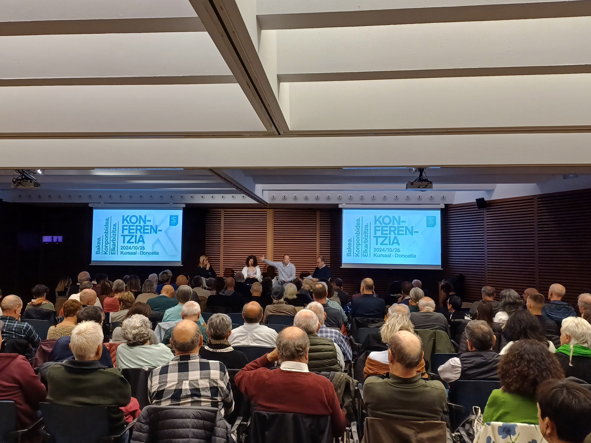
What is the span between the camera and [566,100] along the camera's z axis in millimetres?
3565

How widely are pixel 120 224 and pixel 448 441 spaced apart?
9.93m

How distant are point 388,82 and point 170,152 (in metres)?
2.35

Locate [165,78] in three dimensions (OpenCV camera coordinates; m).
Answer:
(-0.85, -0.93, 2.89)

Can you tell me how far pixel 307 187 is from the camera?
33.9ft

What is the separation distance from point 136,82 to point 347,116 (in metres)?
1.67

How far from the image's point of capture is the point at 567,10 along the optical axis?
2.34 m

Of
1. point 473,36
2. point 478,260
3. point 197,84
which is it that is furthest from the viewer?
point 478,260

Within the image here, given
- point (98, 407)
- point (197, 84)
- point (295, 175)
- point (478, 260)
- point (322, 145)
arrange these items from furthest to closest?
point (478, 260), point (295, 175), point (322, 145), point (197, 84), point (98, 407)

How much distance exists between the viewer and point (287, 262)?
34.7 ft

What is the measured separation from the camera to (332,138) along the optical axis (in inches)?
181

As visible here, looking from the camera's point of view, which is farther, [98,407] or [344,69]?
[344,69]

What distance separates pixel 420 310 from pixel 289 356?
2768 mm

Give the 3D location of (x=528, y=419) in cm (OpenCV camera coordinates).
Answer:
(116, 99, 230)

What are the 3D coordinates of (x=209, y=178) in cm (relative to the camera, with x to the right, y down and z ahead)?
(-141, -70, 733)

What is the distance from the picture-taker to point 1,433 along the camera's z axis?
7.93 ft

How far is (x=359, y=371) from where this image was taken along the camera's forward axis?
12.9 ft

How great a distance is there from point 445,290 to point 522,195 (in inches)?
104

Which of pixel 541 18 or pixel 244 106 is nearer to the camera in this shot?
pixel 541 18

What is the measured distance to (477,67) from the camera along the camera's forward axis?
2.81 meters

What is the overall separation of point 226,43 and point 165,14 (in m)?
0.35

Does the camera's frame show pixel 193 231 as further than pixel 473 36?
Yes

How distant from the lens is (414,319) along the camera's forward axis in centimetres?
462
